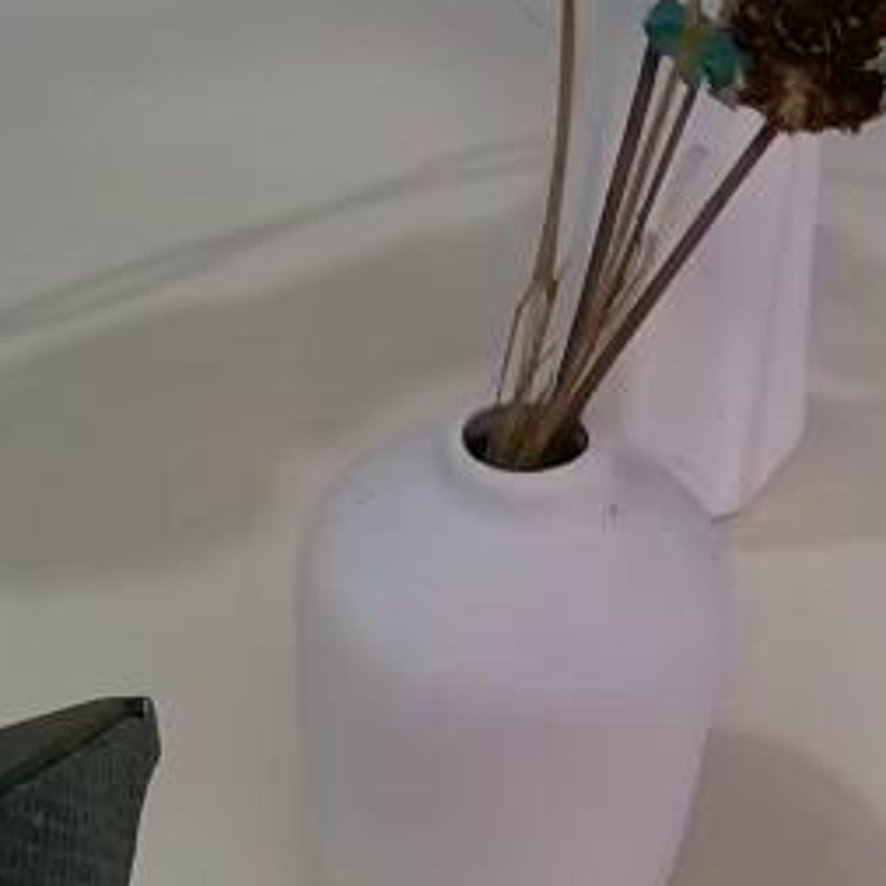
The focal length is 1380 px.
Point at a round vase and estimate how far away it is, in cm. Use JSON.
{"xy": [516, 632], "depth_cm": 19.9}
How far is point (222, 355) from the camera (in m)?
0.392
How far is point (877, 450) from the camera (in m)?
0.379
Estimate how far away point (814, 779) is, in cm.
29.2
